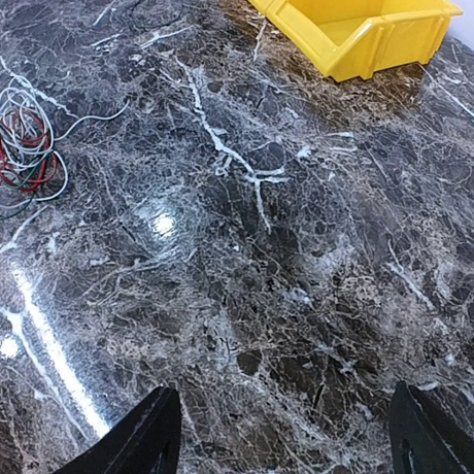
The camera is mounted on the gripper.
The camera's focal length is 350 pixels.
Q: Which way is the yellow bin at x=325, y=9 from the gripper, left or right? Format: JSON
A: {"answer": "right"}
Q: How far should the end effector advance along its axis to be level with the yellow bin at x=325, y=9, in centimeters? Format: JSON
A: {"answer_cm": 37.0}
